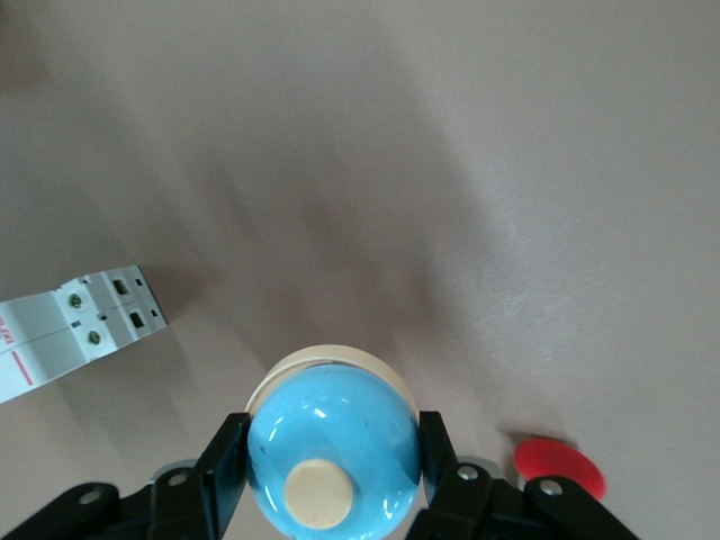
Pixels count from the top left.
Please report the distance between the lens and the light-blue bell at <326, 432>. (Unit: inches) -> 4.9 in or so.
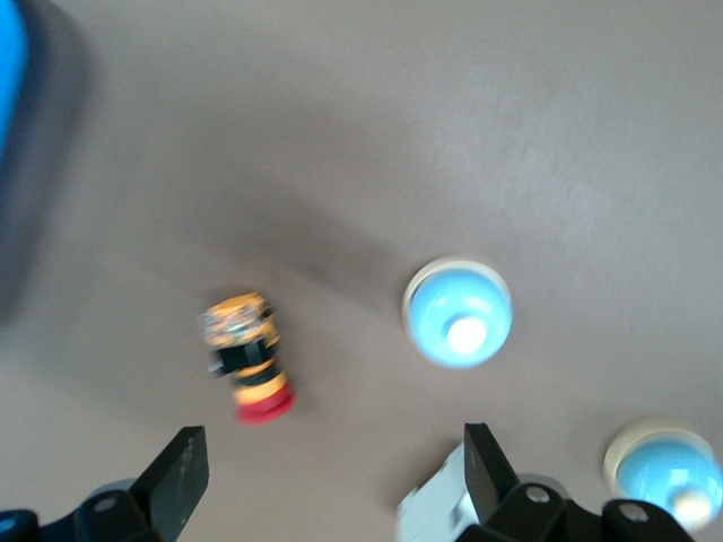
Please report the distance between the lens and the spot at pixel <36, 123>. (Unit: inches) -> 10.2 in or so.
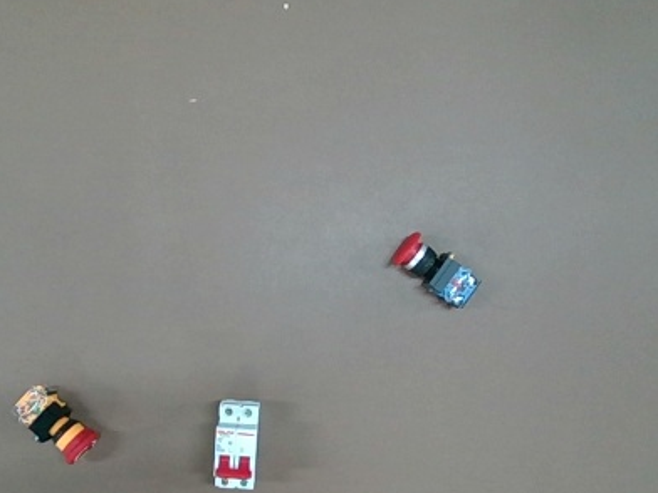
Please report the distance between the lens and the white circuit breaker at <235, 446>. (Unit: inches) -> 21.6 in or so.
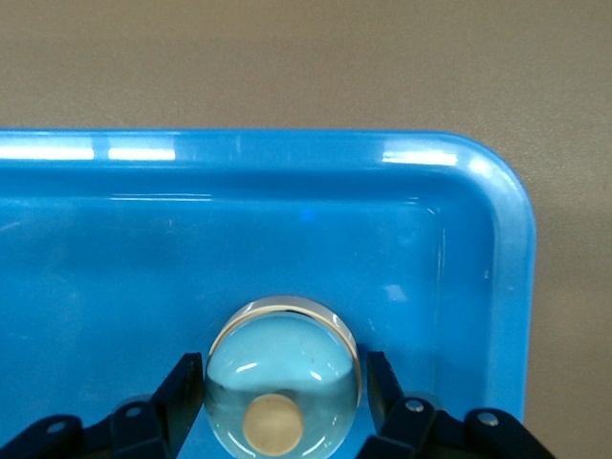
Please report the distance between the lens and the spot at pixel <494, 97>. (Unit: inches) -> 5.9 in or so.
